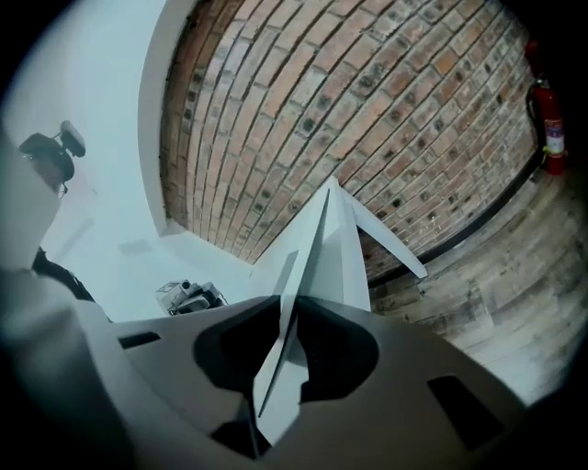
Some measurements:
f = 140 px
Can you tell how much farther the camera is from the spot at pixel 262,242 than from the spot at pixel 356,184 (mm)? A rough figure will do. 322 mm
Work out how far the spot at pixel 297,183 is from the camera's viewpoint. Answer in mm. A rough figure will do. 476 mm
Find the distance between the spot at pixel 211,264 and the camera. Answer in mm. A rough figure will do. 833 mm
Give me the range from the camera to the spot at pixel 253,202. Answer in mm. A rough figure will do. 573 mm
